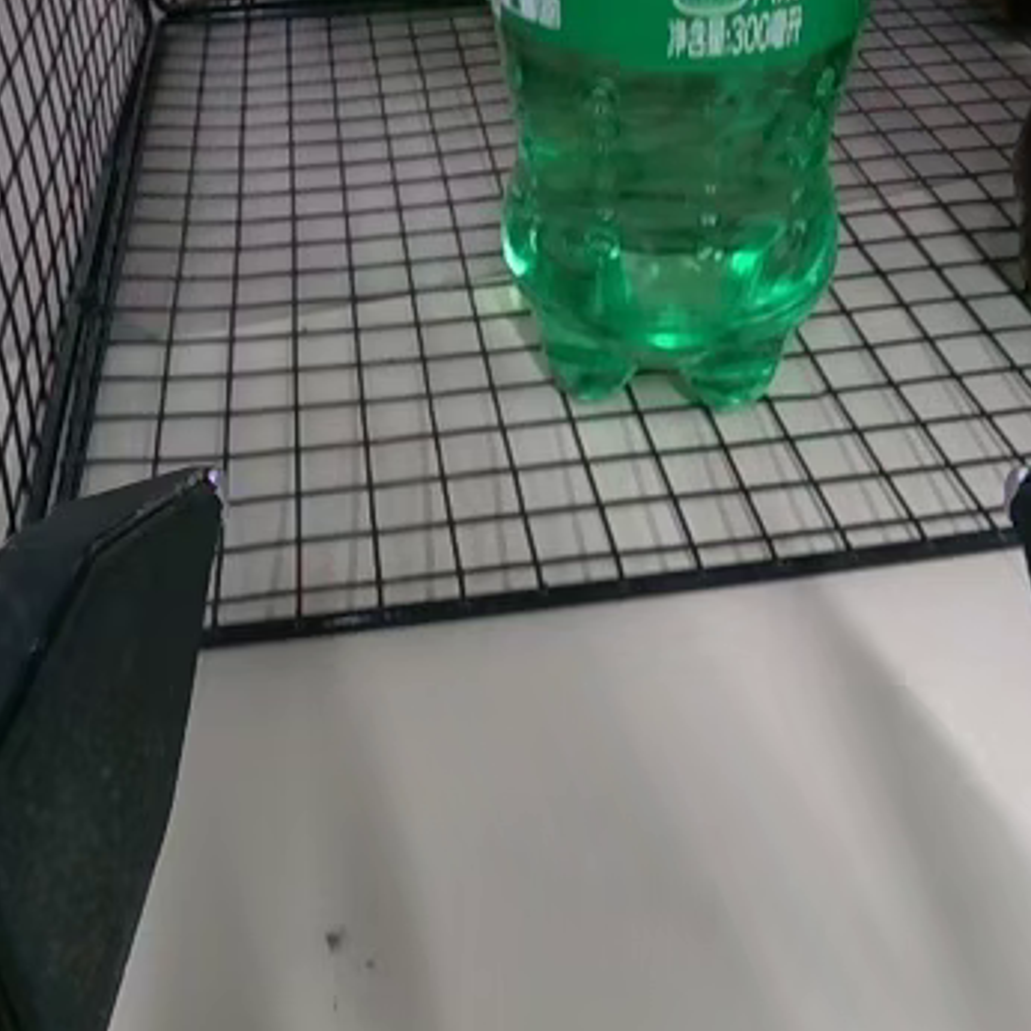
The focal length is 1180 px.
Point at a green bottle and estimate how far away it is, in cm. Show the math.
Position in the image: (689, 64)
Opposite edges: (508, 70), (844, 70)
Size in pixels = 844 - 508 = 336 px
True size: about 5.2 cm
Depth = focal length * true size / size in pixels = 1180 * 5.2 / 336 = 18.3 cm
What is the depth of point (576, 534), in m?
0.202
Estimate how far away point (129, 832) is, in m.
0.080
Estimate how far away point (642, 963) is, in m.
0.148
